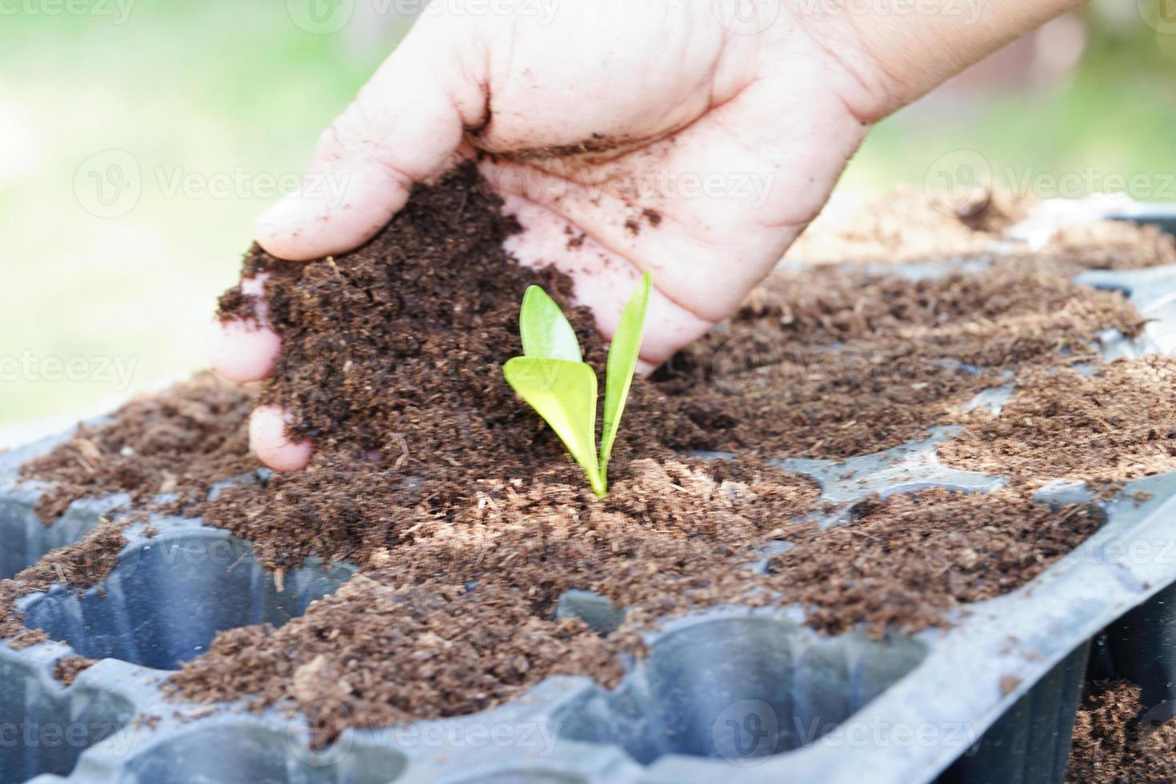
real length of the seedling sprout, in millimetres? Answer: 42 mm
What's the z-distance of the seedling sprout from the camera, in millimetres? Answer: 303 mm
length the green leaf at pixel (623, 367) please
[millimetres] Answer: 41 mm
Do you know how wide the seedling sprout is, in millimetres? Answer: 26 mm
